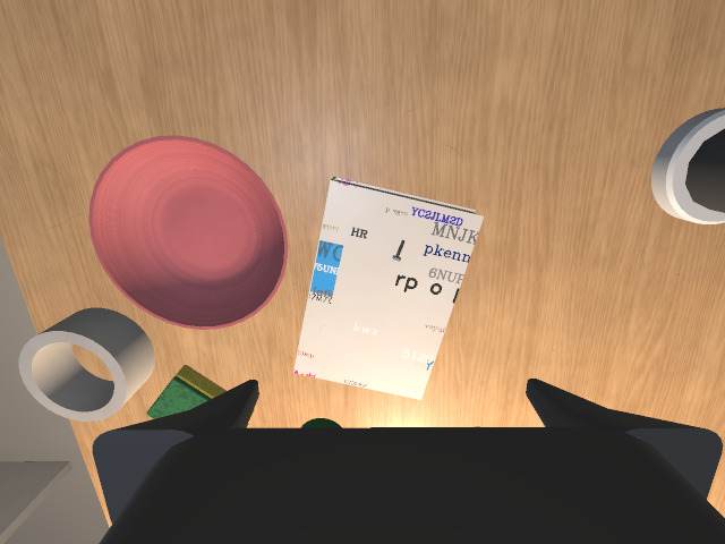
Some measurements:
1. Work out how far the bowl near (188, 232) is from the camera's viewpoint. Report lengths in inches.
13.5
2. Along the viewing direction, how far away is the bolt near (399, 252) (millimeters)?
310
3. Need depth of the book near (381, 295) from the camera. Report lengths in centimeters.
32.9
